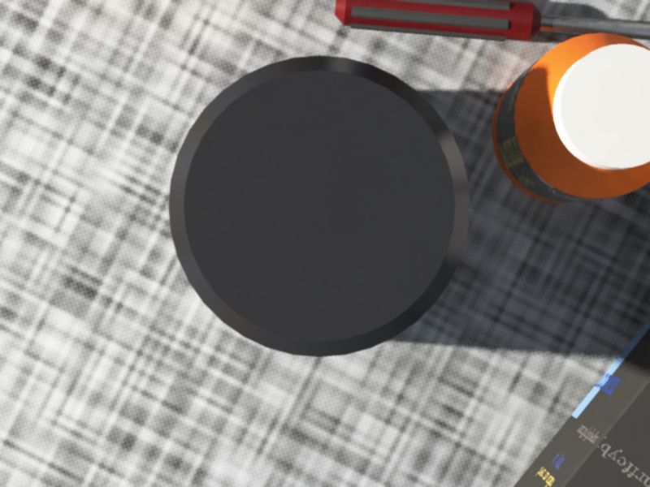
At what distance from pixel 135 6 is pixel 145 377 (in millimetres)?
112

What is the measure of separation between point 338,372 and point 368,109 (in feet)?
0.43

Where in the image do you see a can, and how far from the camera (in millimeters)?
(319, 206), 452 millimeters

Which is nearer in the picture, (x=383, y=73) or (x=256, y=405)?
(x=383, y=73)

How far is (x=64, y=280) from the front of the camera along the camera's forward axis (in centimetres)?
56.2

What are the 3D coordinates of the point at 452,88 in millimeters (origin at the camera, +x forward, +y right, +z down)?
(562, 38, -47)

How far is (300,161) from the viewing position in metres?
0.45

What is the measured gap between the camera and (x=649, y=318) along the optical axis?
0.56 meters

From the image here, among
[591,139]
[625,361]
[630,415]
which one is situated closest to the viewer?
[591,139]

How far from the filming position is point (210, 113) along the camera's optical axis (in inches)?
17.87

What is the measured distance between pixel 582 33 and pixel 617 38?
7.5 cm

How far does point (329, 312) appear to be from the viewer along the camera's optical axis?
1.483ft

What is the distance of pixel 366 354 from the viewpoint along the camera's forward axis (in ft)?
1.84

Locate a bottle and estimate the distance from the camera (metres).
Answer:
(578, 121), 0.450 metres

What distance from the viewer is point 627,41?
1.574ft

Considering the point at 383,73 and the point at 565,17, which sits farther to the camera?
the point at 565,17

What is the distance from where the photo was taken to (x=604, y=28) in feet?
1.81

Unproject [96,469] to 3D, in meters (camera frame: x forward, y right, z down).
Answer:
(0.562, -0.069, 0.068)

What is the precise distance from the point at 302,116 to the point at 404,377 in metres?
0.14
